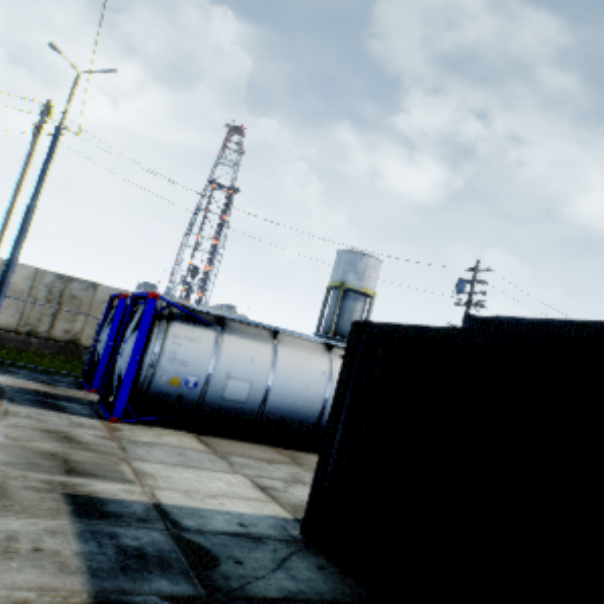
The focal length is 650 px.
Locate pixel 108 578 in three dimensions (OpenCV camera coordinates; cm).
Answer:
(-165, 246, 636)

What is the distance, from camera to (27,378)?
20.8 metres

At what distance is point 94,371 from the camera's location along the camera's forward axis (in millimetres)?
22114

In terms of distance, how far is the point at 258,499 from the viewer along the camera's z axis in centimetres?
1079

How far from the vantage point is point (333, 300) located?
186 ft

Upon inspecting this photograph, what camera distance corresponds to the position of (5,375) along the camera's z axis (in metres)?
20.1

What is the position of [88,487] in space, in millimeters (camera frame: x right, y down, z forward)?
(-2737, 2446, 9473)

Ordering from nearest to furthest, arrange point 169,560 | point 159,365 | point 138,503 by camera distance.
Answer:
point 169,560, point 138,503, point 159,365

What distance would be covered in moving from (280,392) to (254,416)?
868 mm

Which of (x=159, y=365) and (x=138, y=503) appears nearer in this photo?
(x=138, y=503)

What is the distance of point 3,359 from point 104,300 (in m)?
8.75

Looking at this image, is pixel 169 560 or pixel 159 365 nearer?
pixel 169 560

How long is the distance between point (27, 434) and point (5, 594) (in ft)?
22.9

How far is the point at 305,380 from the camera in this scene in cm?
1723

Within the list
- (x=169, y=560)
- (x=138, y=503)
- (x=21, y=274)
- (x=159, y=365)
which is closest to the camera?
(x=169, y=560)

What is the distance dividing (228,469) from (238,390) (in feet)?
12.7

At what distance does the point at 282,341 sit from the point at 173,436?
3.64m

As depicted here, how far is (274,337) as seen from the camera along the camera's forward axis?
57.0 ft

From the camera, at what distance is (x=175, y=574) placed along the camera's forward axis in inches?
266

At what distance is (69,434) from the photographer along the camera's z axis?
42.9 ft

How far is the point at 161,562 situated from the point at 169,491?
315 cm

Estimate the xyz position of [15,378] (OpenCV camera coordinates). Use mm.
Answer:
(-7796, 2056, 20145)

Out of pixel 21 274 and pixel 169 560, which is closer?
pixel 169 560
